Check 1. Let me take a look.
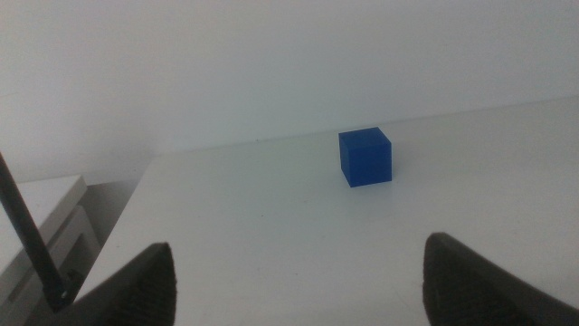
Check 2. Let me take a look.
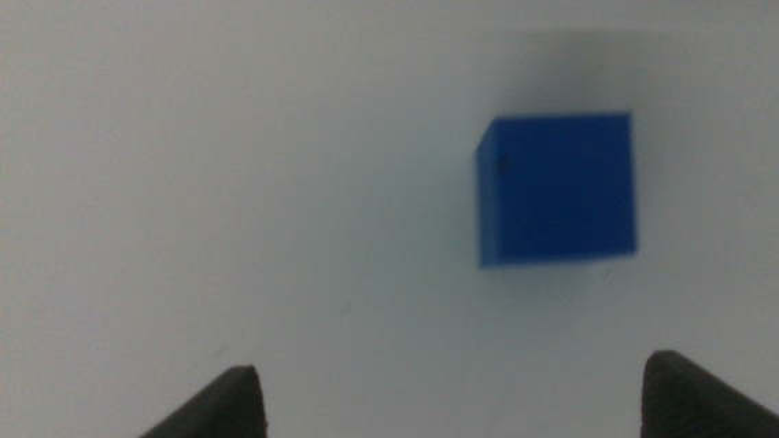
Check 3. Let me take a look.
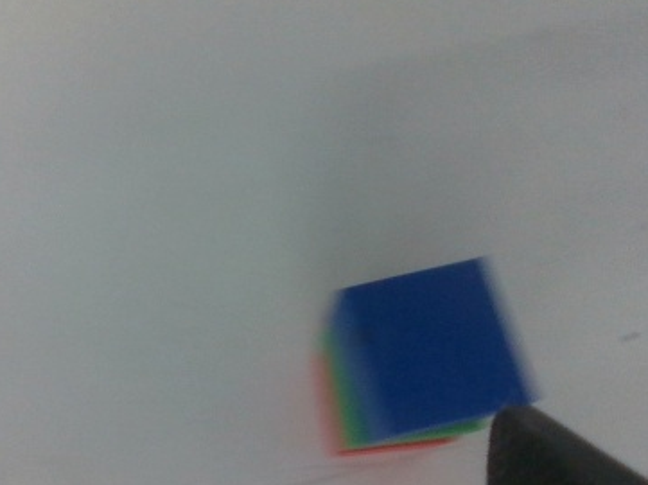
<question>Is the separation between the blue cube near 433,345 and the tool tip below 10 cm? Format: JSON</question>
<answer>{"estimate": false}</answer>
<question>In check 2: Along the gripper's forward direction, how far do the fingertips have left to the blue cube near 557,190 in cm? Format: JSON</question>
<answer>{"estimate_cm": 11.3}</answer>
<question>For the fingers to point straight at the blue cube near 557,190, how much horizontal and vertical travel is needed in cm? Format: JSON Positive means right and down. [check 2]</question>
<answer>{"right_cm": 3.8, "down_cm": -0.8}</answer>
